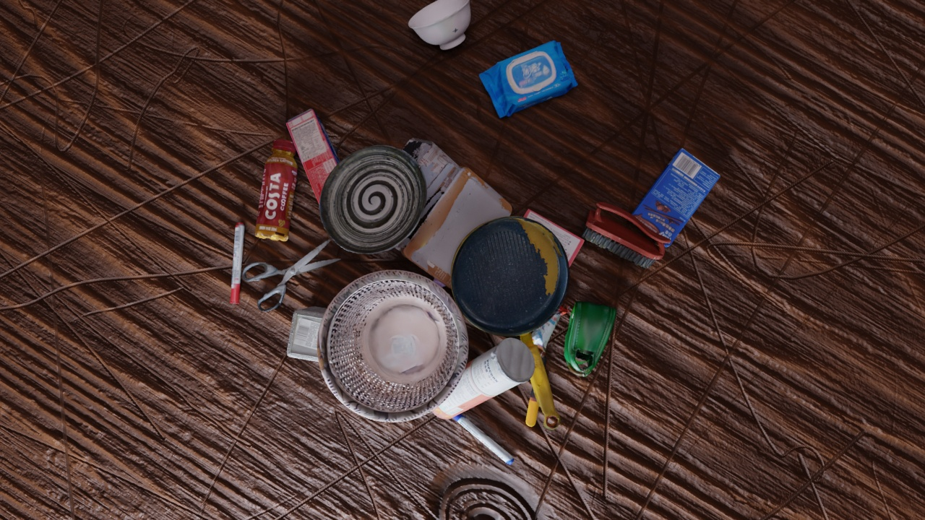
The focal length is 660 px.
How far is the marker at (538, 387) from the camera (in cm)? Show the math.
Edge pixels: (533, 347), (532, 427)
True size across the line of sight ≈ 14.0 cm
Size in the image = √((533 - 532)² + (427 - 347)²) = 80 px
Depth = focal length · true size / size in the image = 660 · 14.0 / 80 = 115.5 cm
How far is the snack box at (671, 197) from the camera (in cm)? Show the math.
Edge pixels: (702, 162), (652, 230)
True size across the line of sight ≈ 14.9 cm
Size in the image = √((702 - 652)² + (230 - 162)²) = 84 px
Depth = focal length · true size / size in the image = 660 · 14.9 / 84 = 117.1 cm
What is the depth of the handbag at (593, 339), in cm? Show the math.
Edge pixels: (596, 303), (578, 374)
True size across the line of sight ≈ 12.2 cm
Size in the image = √((596 - 578)² + (374 - 303)²) = 73 px
Depth = focal length · true size / size in the image = 660 · 12.2 / 73 = 110.3 cm
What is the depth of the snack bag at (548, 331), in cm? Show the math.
Edge pixels: (569, 307), (540, 351)
True size across the line of sight ≈ 9.2 cm
Size in the image = √((569 - 540)² + (351 - 307)²) = 53 px
Depth = focal length · true size / size in the image = 660 · 9.2 / 53 = 114.6 cm
